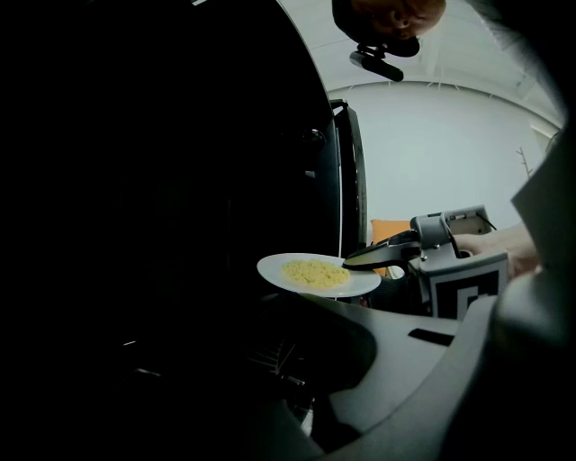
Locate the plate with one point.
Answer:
[317, 275]

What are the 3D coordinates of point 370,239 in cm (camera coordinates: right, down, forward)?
(85.3, 12.4, 126.5)

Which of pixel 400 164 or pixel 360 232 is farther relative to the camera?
pixel 400 164

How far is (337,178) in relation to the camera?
0.26 meters

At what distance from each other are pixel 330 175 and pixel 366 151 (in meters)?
1.52

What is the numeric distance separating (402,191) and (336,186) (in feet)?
4.71

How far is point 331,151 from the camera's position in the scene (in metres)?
0.26

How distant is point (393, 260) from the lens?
0.431 feet

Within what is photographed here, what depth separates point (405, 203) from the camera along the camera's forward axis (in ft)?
3.69

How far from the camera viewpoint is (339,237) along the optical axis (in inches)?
10.16

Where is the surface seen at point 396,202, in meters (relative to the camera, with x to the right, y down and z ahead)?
(1.126, -0.265, 1.170)

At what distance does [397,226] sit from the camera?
1.02m

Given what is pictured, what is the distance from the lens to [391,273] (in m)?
0.74

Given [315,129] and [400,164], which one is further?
[400,164]

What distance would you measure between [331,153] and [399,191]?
1.41 m

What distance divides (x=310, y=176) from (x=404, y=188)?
1.47 meters

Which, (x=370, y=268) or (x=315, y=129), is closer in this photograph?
(x=370, y=268)

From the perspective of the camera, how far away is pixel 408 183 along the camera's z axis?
1.10m
